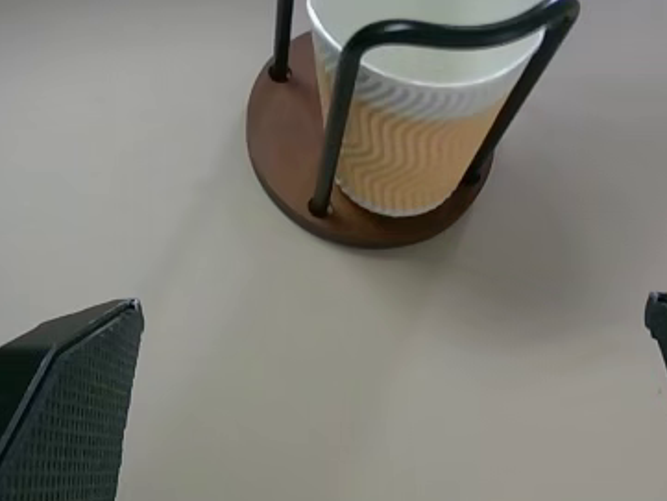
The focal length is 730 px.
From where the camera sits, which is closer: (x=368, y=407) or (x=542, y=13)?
(x=542, y=13)

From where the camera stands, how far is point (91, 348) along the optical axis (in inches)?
3.28

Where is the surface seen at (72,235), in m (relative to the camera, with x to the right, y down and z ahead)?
(-0.096, -0.006, 0.266)

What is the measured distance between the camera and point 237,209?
0.917 feet

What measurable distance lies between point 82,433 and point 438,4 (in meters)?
0.202

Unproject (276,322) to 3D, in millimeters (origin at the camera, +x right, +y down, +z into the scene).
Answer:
(-21, 26, 267)

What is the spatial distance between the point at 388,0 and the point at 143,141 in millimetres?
111

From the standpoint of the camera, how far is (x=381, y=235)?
0.277m

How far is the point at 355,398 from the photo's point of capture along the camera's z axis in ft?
0.860

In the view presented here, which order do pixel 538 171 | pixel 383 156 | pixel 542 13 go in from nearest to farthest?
pixel 542 13, pixel 383 156, pixel 538 171

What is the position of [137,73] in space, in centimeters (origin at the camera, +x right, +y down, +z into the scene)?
(-8.0, -7.2, 29.2)

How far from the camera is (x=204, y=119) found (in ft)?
0.951

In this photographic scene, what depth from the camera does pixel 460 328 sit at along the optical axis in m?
0.276

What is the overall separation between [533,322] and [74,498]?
0.229m

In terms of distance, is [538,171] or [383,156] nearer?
[383,156]

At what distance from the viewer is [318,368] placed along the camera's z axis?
10.39 inches

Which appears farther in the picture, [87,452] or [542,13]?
[542,13]

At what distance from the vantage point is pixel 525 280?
0.286m

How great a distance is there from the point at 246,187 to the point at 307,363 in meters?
0.072

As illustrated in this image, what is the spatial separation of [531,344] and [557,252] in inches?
1.57

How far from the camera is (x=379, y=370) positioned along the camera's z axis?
267 mm

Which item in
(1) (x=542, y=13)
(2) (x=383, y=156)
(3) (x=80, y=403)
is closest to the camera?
(3) (x=80, y=403)

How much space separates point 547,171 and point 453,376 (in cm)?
9.6
